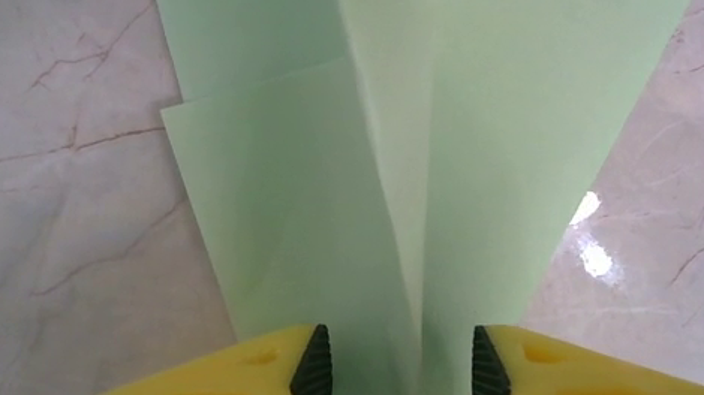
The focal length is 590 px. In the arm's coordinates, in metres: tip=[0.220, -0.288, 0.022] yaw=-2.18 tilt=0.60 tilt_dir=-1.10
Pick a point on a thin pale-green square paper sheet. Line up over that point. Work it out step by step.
Thin pale-green square paper sheet: pixel (396, 130)
Spot straight below the gripper: (396, 351)
Error right in the picture ≈ 0.001 m
Error up in the picture ≈ 0.036 m
Picture right, in the arm's axes = (cos(yaw), sin(yaw)) = (cos(-2.18), sin(-2.18)) = (-0.572, -0.820)
Picture up, in the arm's axes = (-sin(yaw), cos(yaw)) = (0.820, -0.572)
Move = error right · picture right + error up · picture up = 0.001 · (-0.572, -0.820) + 0.036 · (0.820, -0.572) = (0.029, -0.021) m
Goal = tip + move = (0.220, -0.288) + (0.029, -0.021) = (0.249, -0.309) m
Length of the move = √(0.029² + (-0.021)²) = 0.036 m
Lined up before the move (within 0.02 m)? 0.036 ≥ 0.02, so no
